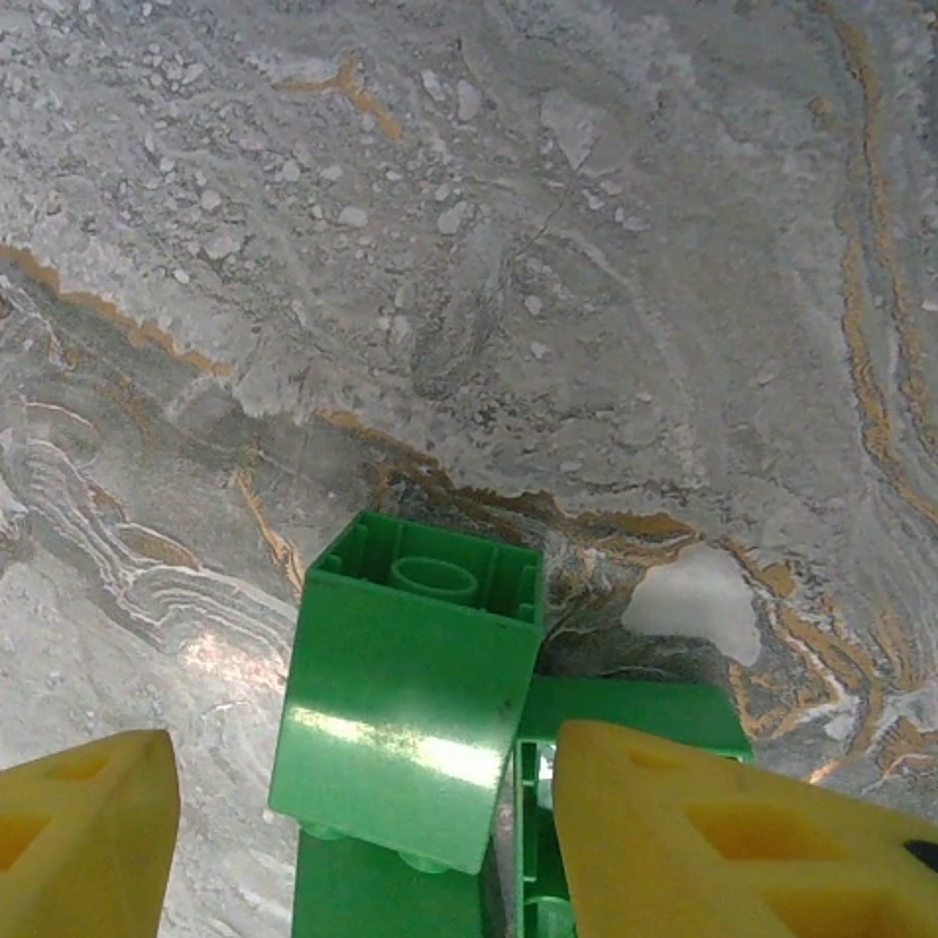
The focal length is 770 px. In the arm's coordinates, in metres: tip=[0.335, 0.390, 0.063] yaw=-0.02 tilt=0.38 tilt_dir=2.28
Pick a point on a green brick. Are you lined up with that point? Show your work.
Green brick: pixel (406, 701)
Going straight down, the gripper lands at: (386, 723)
Offset right in the picture ≈ 0.003 m
Offset up in the picture ≈ 0.003 m
Picture right, in the arm's axes = (cos(yaw), sin(yaw)) = (cos(-0.02), sin(-0.02)) = (1.000, -0.020)
Picture up, in the arm's axes = (-sin(yaw), cos(yaw)) = (0.020, 1.000)
Move = offset right × picture right + offset up × picture up = 0.003 × (1.000, -0.020) + 0.003 × (0.020, 1.000) = (0.003, 0.003) m
New position = tip + move = (0.335, 0.390) + (0.003, 0.003) = (0.338, 0.393) m
Length of the move = √(0.003² + 0.003²) = 0.004 m
Lined up (within 0.02 m)? 0.004 < 0.02, so yes
